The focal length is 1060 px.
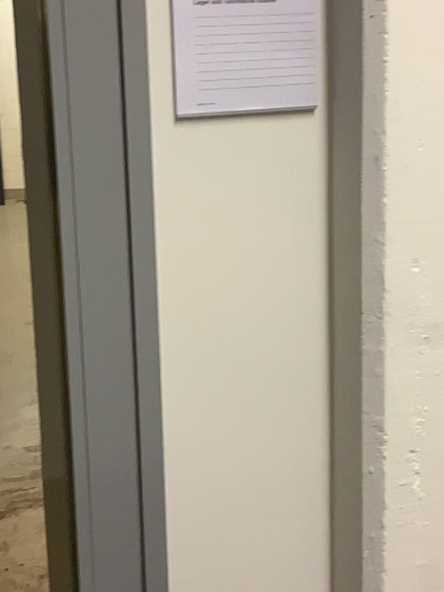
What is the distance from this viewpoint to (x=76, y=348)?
1.46 metres

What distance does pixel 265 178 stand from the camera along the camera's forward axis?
1.50 metres

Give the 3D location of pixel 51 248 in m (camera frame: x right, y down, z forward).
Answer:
(-0.31, -0.09, 1.92)

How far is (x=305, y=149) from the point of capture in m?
1.51

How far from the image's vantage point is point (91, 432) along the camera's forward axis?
4.90ft

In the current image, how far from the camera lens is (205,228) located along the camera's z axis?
1487 millimetres

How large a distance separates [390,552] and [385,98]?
0.67 metres

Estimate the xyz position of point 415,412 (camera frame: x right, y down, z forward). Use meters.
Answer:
(0.28, 0.17, 1.54)

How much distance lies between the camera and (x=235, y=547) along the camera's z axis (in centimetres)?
163

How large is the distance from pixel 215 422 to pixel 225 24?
57 cm

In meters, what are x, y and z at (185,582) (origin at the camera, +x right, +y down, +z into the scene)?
(-0.05, 0.43, 1.62)

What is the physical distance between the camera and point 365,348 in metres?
1.50

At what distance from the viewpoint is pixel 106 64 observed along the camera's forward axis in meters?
1.36

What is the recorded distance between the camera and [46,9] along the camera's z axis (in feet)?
4.93
